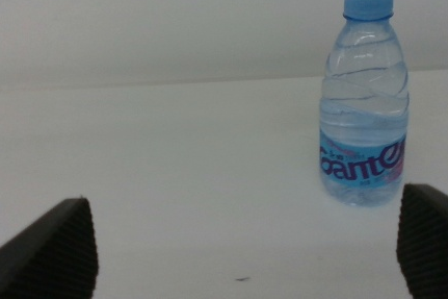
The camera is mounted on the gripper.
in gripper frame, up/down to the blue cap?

Should be 0.035 m up.

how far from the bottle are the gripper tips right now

Around 0.233 m, I'd say.

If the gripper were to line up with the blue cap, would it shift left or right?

My answer: right.

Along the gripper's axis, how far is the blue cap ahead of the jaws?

It's 0.214 m.

